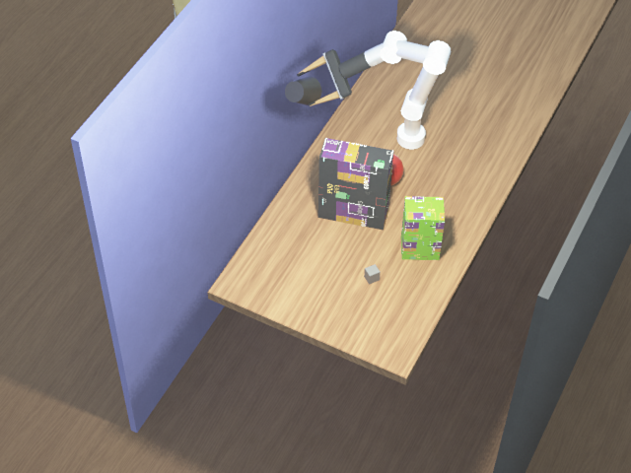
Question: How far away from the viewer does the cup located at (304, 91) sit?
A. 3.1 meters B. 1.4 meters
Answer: A

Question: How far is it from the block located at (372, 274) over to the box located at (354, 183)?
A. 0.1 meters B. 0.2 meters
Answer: B

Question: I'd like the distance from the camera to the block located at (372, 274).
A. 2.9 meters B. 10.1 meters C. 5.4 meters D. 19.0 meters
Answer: A

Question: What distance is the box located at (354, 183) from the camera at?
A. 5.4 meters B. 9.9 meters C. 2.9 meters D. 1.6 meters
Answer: C

